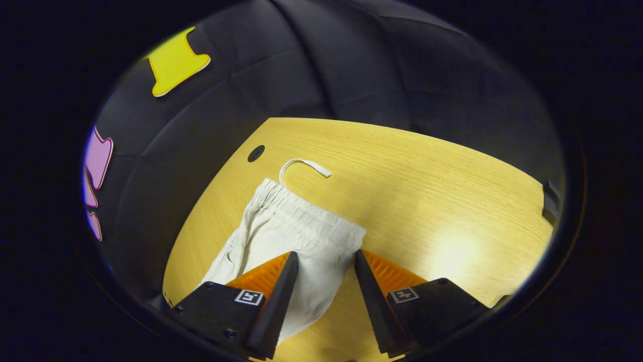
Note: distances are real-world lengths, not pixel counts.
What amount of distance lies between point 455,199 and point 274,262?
0.614 ft

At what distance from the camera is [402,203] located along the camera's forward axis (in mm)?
148

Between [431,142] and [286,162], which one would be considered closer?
[431,142]

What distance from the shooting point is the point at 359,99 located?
0.46 m

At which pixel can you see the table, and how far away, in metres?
[442, 201], 0.127 metres

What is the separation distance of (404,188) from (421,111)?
0.49 m

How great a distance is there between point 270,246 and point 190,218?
35.4 cm

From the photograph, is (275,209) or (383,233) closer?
(383,233)

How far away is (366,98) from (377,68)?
0.13 meters

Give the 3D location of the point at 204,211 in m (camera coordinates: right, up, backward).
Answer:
(-0.290, -0.073, -0.312)

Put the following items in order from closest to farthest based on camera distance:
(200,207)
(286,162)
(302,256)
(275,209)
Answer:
(302,256) → (275,209) → (286,162) → (200,207)

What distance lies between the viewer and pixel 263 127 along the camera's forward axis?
437mm

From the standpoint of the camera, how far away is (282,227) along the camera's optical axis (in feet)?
0.59

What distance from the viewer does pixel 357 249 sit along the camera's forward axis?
0.14 metres

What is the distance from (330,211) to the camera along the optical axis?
17.8 cm

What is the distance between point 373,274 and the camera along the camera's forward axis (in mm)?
93

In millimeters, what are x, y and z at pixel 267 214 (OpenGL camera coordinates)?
(-71, -43, -198)

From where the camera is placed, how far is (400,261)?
11.6 cm

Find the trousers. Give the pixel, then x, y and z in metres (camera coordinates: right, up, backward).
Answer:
(296, 236), at (-0.028, -0.063, -0.167)
